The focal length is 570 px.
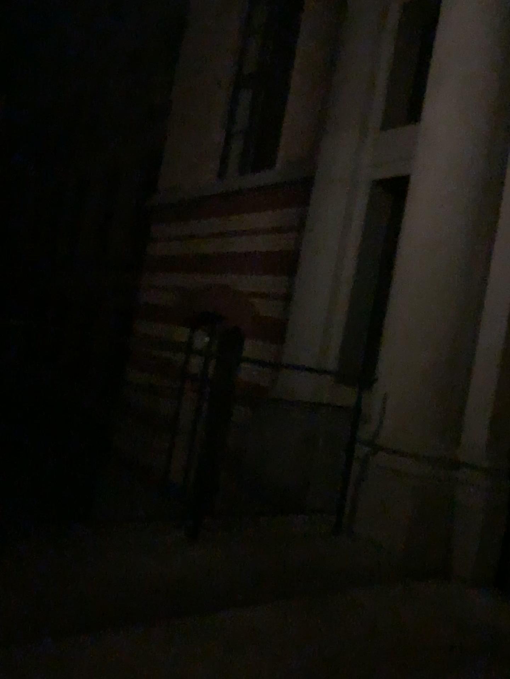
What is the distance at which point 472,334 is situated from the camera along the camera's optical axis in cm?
386

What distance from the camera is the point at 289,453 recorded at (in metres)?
3.44

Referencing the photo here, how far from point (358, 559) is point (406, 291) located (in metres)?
1.75

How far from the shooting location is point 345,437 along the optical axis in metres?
3.73

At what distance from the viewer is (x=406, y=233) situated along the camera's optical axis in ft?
12.9

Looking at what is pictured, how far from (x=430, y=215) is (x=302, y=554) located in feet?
7.56

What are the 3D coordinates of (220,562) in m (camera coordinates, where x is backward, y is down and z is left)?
(-2.83, 1.14, 0.17)

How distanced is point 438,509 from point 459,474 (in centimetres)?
26

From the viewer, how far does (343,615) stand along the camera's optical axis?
9.06ft

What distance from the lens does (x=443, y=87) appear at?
153 inches

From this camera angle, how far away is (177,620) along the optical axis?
244 centimetres

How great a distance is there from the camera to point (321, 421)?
11.7 ft

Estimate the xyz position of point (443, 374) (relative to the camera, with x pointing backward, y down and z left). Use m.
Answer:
(-3.73, 0.27, -1.24)

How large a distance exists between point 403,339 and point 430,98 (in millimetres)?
1675

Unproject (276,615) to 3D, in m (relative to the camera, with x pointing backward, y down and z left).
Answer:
(-2.64, 1.31, -0.10)

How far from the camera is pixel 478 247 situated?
378 cm
